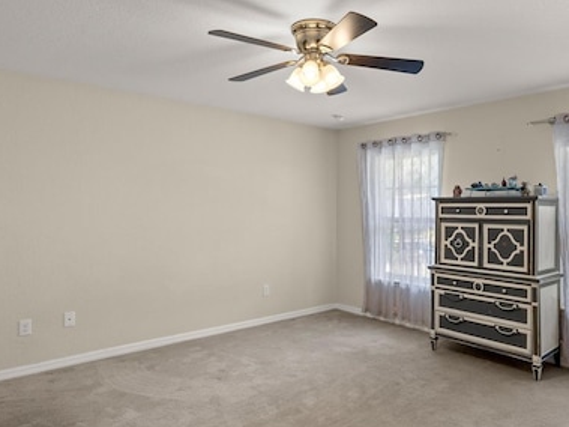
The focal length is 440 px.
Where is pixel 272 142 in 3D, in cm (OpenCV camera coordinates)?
(-12, -84, 528)

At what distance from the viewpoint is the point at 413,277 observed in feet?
15.9

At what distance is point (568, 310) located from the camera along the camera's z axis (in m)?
3.58

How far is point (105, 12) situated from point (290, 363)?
293cm

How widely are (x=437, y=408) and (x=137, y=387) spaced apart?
7.23ft

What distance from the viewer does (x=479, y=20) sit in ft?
7.83

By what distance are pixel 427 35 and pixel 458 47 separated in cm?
33

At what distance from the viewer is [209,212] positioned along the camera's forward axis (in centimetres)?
482

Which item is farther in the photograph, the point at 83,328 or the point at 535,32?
the point at 83,328

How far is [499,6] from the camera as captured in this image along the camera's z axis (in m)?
2.22

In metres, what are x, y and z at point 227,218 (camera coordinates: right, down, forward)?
(-0.60, 0.06, 4.95)

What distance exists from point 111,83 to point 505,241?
3632 mm

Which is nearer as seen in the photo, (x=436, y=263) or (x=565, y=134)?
(x=565, y=134)

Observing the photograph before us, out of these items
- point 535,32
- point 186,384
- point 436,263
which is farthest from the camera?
point 436,263

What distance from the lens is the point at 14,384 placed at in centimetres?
361

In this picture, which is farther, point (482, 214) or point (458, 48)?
point (482, 214)

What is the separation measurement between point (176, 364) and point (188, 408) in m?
0.88

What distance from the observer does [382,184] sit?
521cm

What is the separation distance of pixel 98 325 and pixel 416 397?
2813 millimetres

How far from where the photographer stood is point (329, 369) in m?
3.71

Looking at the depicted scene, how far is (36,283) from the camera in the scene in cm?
386

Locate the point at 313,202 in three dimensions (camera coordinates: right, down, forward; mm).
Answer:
(386, -145, 5677)

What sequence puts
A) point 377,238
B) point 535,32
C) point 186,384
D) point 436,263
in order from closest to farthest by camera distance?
point 535,32, point 186,384, point 436,263, point 377,238
